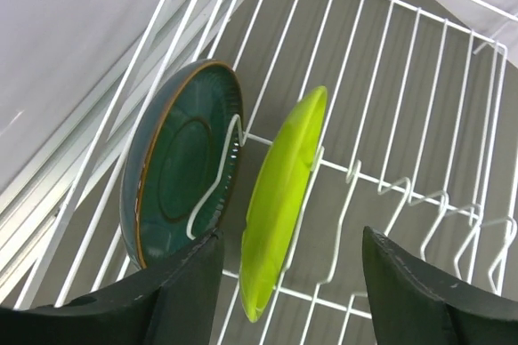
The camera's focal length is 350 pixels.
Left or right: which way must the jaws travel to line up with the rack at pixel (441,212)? Pretty sure it's right.
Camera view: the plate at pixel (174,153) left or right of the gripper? I'd say left.
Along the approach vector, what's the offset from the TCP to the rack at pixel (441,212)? 4.5 in more.
